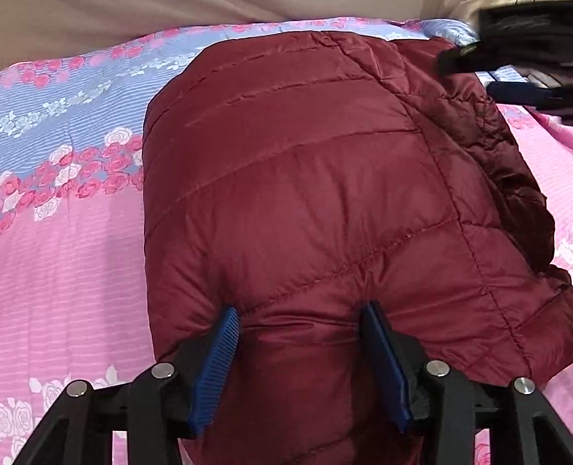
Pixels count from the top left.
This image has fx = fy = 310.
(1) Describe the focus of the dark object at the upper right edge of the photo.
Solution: Blurry, out of focus
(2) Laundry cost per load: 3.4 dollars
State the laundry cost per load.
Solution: The laundry cost is 3.4 dollars per load.
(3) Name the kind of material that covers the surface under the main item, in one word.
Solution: Fabric
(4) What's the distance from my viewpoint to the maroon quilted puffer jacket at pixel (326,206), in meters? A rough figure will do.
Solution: 0.14 metres
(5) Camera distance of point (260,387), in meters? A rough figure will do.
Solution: 0.11 metres
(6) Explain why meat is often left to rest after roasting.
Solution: Resting lets the juices settle back through the meat, so less is lost when it is carved.
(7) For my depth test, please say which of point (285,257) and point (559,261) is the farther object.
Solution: point (559,261)
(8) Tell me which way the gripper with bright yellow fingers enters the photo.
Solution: The gripper's fingers are dark blue and black, not bright yellow, and they come in from the bottom.
